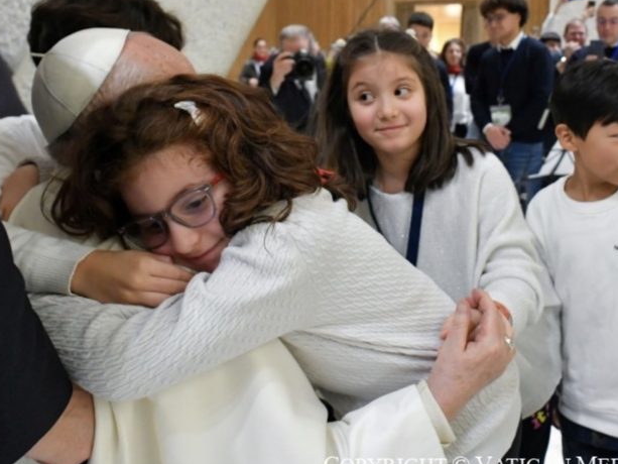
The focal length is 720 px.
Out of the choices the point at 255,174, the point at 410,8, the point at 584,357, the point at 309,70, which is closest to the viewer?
the point at 255,174

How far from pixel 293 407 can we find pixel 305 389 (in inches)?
2.1

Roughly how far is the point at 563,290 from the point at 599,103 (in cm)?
39

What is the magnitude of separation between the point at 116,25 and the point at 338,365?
0.67 m

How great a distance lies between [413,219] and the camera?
139cm

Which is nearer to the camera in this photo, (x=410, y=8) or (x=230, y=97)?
(x=230, y=97)

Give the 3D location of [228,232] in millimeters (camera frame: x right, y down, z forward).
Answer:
(-98, 1, 882)

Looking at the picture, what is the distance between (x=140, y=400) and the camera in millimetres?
818

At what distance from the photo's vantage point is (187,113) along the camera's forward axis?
85cm

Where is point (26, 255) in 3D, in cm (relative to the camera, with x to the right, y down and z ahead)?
(-34, 3, 89)

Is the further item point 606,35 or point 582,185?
point 606,35

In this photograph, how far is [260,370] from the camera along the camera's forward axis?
818 millimetres

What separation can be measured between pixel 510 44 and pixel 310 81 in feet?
4.28

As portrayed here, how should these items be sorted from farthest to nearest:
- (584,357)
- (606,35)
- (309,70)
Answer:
1. (606,35)
2. (309,70)
3. (584,357)

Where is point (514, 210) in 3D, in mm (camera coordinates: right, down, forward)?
(391, -41, 1373)

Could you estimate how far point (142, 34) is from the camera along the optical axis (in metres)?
0.96

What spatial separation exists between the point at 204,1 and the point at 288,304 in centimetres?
156

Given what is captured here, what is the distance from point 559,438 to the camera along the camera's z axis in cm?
256

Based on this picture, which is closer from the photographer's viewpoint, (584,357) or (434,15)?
(584,357)

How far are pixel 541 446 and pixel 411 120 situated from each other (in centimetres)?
78

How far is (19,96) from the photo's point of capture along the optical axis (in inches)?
70.7

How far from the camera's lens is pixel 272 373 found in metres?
0.82

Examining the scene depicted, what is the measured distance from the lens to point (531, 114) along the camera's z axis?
457 cm
